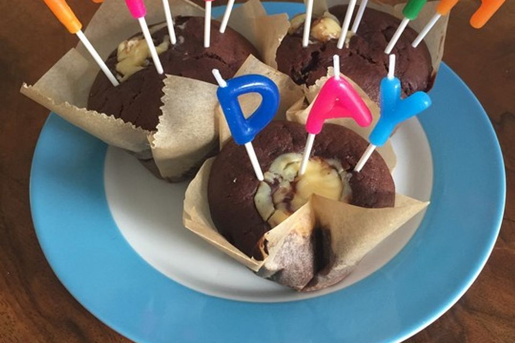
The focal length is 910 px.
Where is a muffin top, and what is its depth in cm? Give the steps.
Pixel: (173, 61)
Opposite edges: (87, 105), (238, 34)
Apparent size = √((238 - 87)² + (105 - 34)²) = 167 px
Physical size ≈ 7.5 cm
Distance = focal length × physical size / apparent size = 910 × 7.5 / 167 = 40.9 cm
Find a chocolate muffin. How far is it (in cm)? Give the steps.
Pixel: (283, 180)
Opposite edges: (207, 198), (381, 158)
Apparent size = √((381 - 207)² + (198 - 158)²) = 179 px
Physical size ≈ 7.3 cm
Distance = focal length × physical size / apparent size = 910 × 7.3 / 179 = 37.1 cm
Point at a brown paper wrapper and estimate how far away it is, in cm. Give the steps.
Pixel: (305, 237)
Opposite edges: (185, 224), (419, 211)
Apparent size = √((419 - 185)² + (224 - 211)²) = 234 px
Physical size ≈ 9.3 cm
Distance = focal length × physical size / apparent size = 910 × 9.3 / 234 = 36.2 cm
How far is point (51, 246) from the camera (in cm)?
39.2
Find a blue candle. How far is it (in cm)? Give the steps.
Pixel: (391, 111)
Opposite edges: (358, 171), (395, 56)
Apparent size = √((395 - 358)² + (171 - 56)²) = 121 px
Physical size ≈ 4.4 cm
Distance = focal length × physical size / apparent size = 910 × 4.4 / 121 = 33.1 cm
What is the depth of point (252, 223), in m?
0.365
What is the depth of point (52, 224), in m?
0.400
